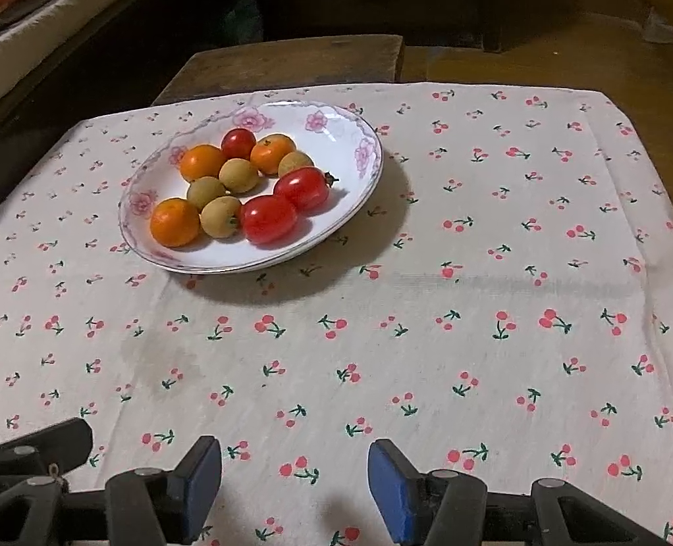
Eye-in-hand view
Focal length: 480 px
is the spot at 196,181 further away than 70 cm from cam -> No.
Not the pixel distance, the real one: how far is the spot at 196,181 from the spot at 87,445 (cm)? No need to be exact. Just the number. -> 21
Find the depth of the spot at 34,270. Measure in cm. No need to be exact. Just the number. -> 35
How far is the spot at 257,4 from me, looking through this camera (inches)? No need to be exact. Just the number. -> 40
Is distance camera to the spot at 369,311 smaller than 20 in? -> Yes.
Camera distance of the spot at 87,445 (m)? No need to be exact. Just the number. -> 0.17
